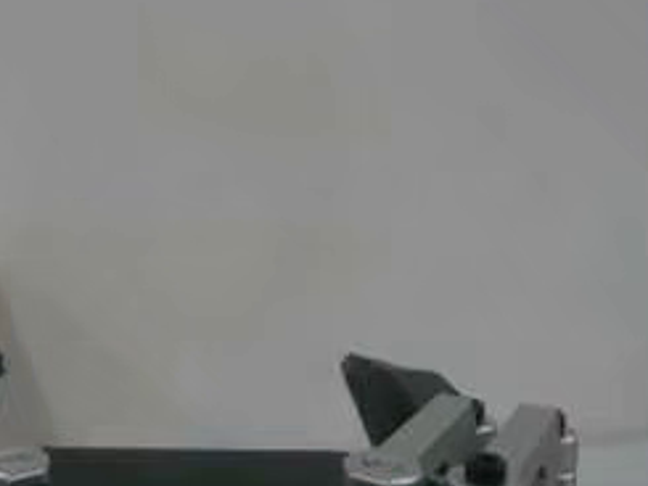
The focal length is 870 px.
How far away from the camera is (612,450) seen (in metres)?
0.688

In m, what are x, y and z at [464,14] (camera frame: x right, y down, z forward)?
(0.102, -0.171, 0.668)

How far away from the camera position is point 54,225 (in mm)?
718

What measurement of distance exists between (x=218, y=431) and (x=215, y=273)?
0.443 feet

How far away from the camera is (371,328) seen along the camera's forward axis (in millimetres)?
718

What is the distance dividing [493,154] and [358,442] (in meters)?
0.252

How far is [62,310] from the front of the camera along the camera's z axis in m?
0.732

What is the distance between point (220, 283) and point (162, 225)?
2.65 inches

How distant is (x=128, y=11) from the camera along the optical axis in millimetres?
682

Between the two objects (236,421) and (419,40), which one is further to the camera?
(236,421)

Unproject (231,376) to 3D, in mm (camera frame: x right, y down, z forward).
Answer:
(-79, 110, 733)

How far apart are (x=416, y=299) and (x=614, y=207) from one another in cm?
15.7

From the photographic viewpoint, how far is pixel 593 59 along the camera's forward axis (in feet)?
2.196

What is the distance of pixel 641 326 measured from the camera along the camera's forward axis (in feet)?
2.311

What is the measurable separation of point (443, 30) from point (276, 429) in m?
0.345

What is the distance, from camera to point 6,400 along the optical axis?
0.751 m

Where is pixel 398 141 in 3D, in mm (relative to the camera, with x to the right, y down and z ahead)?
(54, -79, 689)

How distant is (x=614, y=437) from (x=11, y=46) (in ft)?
1.829

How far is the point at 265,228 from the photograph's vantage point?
70.8 centimetres
